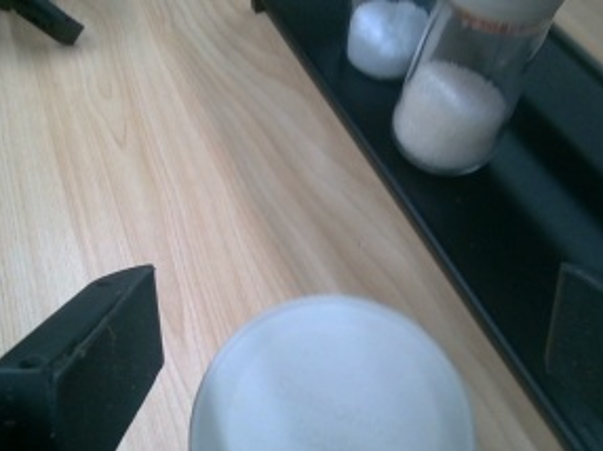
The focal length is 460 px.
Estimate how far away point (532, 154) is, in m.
0.28
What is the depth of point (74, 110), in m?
0.30
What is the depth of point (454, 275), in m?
0.24
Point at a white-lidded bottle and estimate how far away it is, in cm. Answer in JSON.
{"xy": [485, 36], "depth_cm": 19.8}
